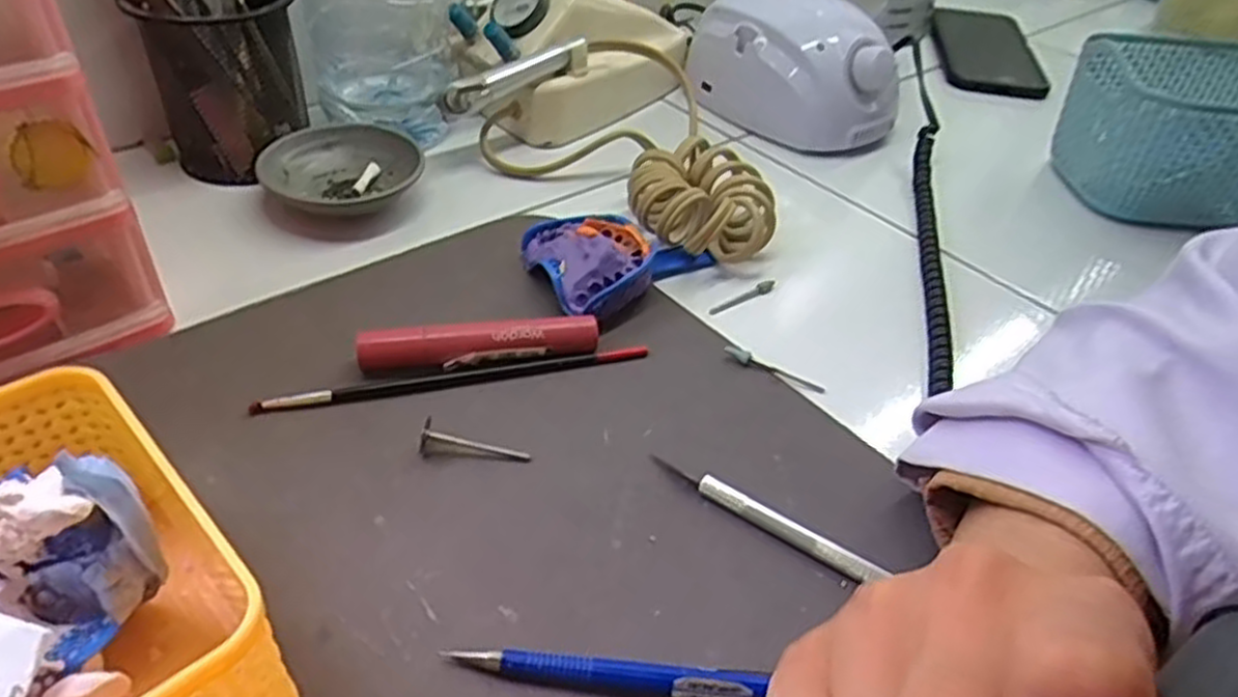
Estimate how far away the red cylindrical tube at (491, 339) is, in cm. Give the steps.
Opposite edges: (355, 353), (599, 330)
True span parallel to the image plane: about 11.0 cm
Apparent span = sqrt((599 - 355)^2 + (353 - 330)^2) = 245 px
Focal length: about 800 px
Depth = focal length * true span / apparent span = 800 * 11.0 / 245 = 35.9 cm
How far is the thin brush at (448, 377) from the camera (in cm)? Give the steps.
Opposite edges: (247, 410), (650, 352)
True span parallel to the image plane: about 18.1 cm
Apparent span = sqrt((650 - 247)^2 + (410 - 352)^2) = 407 px
Depth = focal length * true span / apparent span = 800 * 18.1 / 407 = 35.6 cm
